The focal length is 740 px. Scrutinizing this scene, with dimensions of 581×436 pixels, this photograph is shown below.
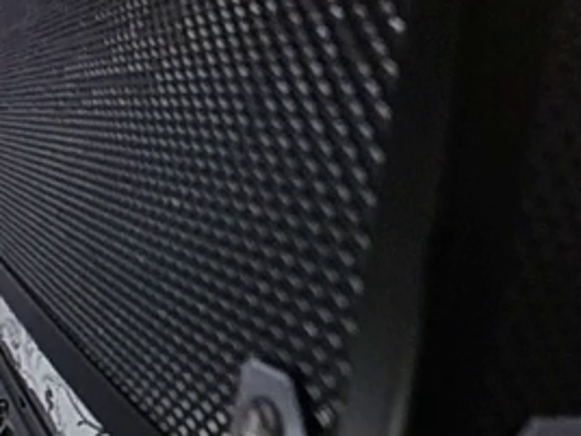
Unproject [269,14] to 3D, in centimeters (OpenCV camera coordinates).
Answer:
(-0.2, -1.8, 6.4)

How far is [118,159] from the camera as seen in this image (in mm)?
93

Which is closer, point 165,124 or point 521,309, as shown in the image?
point 521,309

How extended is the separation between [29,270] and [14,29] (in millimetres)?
73

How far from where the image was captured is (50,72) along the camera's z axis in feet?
0.43

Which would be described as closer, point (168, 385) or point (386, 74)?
point (386, 74)

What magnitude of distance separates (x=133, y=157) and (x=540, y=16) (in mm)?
56

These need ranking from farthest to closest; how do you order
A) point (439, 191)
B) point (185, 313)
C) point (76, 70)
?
point (76, 70)
point (185, 313)
point (439, 191)

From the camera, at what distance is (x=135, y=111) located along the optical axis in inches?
3.55

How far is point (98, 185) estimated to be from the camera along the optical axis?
3.92 inches

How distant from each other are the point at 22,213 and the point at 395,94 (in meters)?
0.11

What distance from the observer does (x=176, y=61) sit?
0.265 feet

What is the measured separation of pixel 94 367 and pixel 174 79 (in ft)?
0.13

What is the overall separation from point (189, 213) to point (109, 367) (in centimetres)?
2.9

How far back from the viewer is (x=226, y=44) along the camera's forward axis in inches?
2.79

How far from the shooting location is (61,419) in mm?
330

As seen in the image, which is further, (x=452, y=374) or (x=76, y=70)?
(x=76, y=70)

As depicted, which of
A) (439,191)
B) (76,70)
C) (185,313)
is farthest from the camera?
(76,70)

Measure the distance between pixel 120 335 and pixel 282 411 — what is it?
0.04 meters

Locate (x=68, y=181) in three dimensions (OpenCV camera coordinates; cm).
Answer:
(-3.5, -0.6, 11.3)

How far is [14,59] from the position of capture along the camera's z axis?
16.6cm

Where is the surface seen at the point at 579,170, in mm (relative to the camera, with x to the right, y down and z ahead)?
(20, -4, 49)

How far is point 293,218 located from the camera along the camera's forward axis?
5.8 cm
